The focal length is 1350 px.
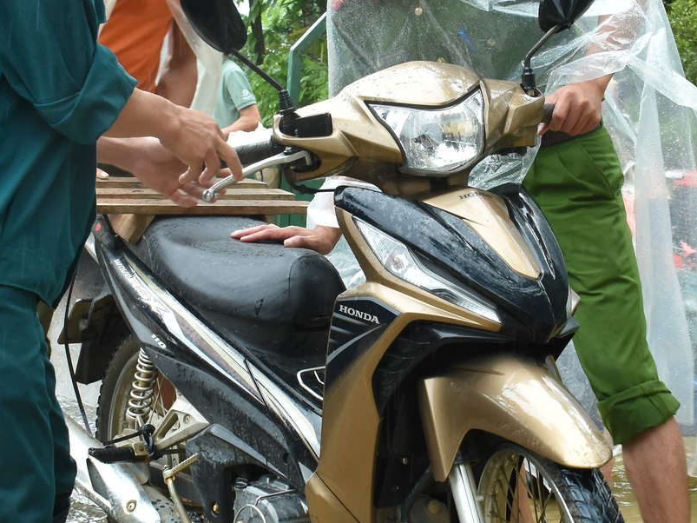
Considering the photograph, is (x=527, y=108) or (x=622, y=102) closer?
(x=527, y=108)

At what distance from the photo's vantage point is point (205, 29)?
2740 millimetres

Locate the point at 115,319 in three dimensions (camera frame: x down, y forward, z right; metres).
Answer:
(0.17, 4.06, -0.69)

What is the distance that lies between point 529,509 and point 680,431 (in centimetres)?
91

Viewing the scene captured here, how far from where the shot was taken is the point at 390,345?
257cm

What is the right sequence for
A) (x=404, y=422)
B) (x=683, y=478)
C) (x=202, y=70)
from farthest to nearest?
(x=202, y=70) → (x=683, y=478) → (x=404, y=422)

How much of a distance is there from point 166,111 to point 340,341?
596 millimetres

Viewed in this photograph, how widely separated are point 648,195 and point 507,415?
1249 mm

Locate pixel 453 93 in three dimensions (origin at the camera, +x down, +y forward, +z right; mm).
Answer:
(-338, 2706, 212)

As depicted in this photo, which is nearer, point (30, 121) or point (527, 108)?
point (30, 121)

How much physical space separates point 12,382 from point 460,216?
877mm

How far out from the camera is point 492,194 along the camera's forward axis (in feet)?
8.99

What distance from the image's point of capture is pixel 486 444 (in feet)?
8.63

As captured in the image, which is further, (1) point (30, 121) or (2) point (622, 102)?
(2) point (622, 102)

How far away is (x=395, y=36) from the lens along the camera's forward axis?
3.41 m

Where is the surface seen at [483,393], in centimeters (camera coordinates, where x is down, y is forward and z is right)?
(24, 246, 25)

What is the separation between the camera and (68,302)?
3.85m

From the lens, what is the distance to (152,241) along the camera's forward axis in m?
3.47

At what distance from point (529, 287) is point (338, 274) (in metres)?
0.69

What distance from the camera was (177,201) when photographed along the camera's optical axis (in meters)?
3.35

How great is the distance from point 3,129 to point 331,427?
0.89 metres

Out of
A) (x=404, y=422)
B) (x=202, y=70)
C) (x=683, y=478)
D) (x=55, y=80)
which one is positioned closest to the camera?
(x=55, y=80)

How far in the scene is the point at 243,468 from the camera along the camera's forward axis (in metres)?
3.21
